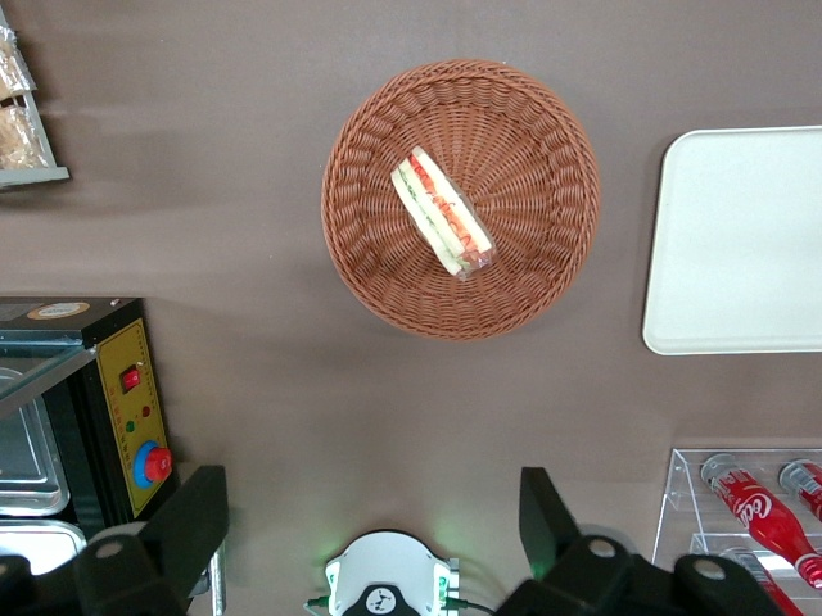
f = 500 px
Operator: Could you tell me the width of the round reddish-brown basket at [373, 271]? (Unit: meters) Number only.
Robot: 0.290
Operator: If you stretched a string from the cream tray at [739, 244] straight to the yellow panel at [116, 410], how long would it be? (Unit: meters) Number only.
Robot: 0.750
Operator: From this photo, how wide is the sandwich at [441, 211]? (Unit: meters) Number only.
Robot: 0.054
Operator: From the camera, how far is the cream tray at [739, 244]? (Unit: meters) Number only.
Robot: 0.583
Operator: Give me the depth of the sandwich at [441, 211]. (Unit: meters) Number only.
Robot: 0.491
